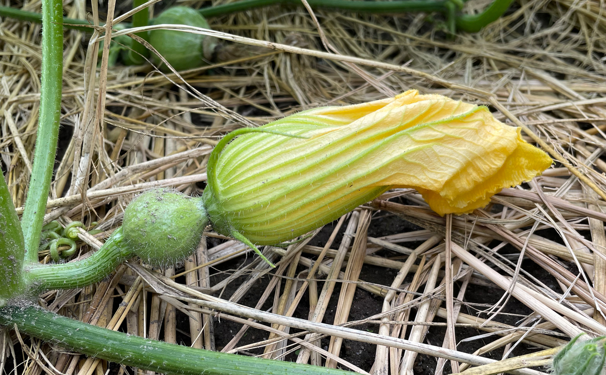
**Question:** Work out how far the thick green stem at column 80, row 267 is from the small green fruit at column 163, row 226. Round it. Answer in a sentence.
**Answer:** Taking depth into account, the thick green stem at column 80, row 267 and the small green fruit at column 163, row 226 are 3 cm apart.

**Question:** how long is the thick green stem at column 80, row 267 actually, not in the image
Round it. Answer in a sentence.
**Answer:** The actual length of the thick green stem at column 80, row 267 is close to 4 cm.

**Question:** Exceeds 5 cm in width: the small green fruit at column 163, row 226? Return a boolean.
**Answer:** false

